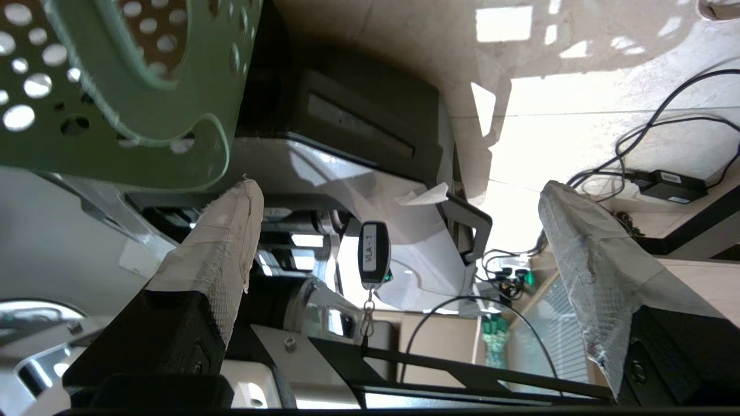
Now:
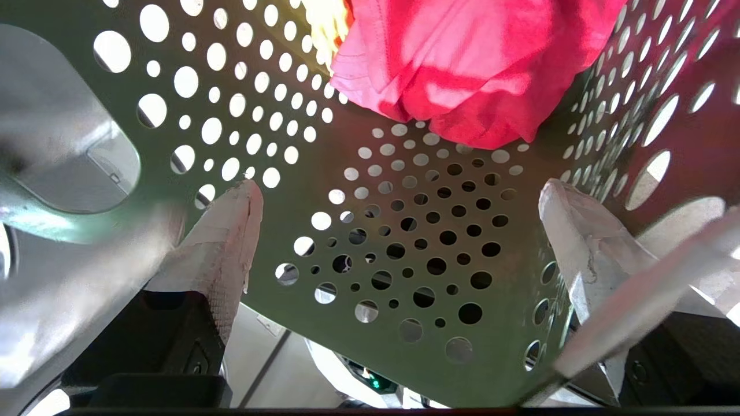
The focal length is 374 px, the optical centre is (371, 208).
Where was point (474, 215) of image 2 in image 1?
out of view
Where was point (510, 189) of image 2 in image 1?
out of view
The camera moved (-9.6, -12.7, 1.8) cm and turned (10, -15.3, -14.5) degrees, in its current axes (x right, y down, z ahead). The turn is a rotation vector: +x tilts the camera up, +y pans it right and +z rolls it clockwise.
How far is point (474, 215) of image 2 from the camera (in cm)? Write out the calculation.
In image 1: out of view, so can't triangulate
Depth ≈ 26.1 cm
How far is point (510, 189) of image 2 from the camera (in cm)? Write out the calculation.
In image 1: out of view, so can't triangulate
Depth ≈ 26.8 cm
